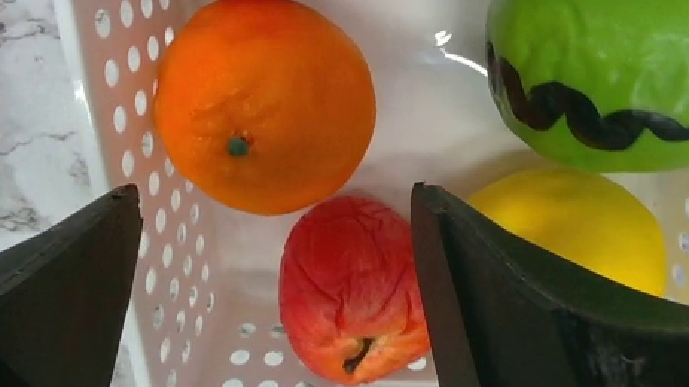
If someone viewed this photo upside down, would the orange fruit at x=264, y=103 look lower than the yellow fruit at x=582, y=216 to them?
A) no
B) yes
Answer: B
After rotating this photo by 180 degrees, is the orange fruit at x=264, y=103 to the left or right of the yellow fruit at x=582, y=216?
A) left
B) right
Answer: B
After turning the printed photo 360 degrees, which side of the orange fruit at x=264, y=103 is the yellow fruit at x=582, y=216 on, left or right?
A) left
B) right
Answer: B
